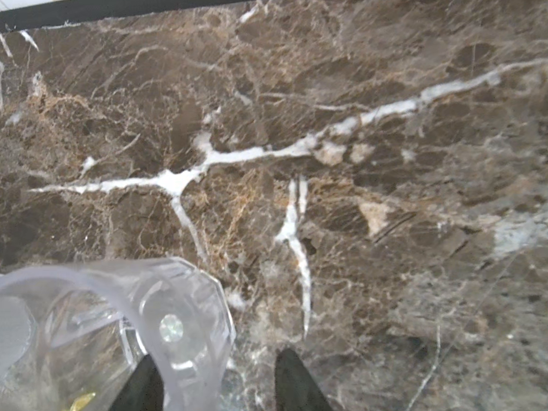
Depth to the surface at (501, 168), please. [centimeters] 15.4 cm
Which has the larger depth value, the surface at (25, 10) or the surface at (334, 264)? the surface at (25, 10)
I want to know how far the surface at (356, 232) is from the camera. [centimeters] 15.9 cm
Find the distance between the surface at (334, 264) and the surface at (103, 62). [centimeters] 17.2 cm
